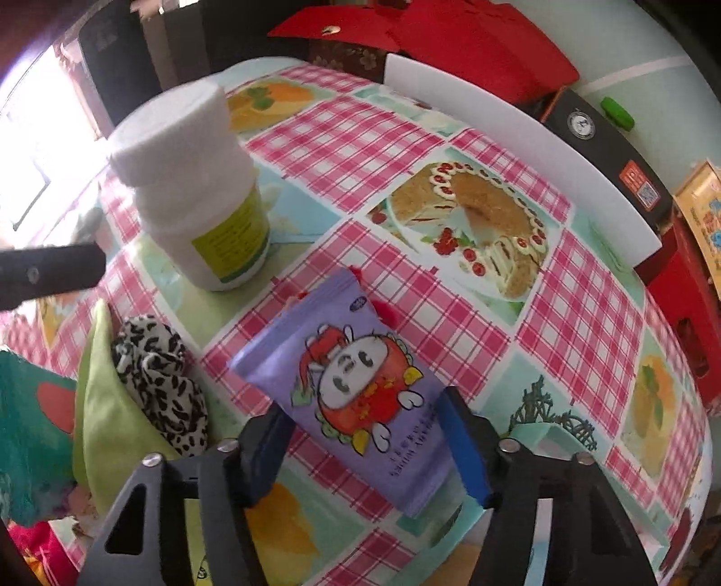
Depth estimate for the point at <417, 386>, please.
Approximately 10.8cm
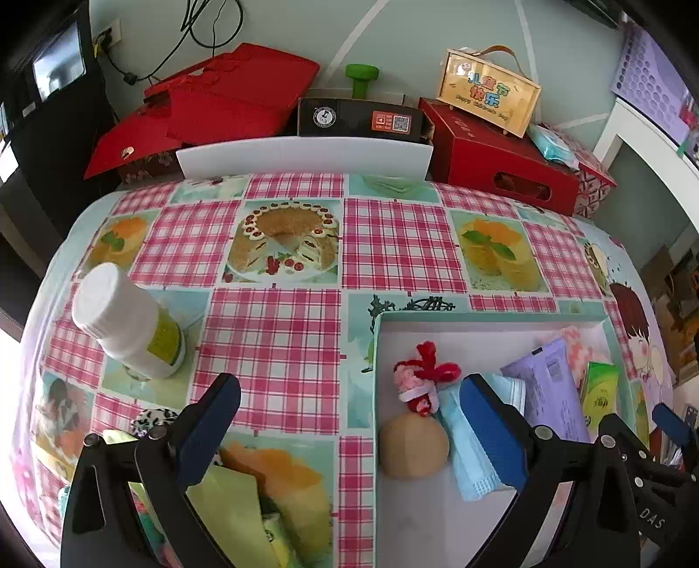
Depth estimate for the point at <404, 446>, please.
Approximately 15.8cm
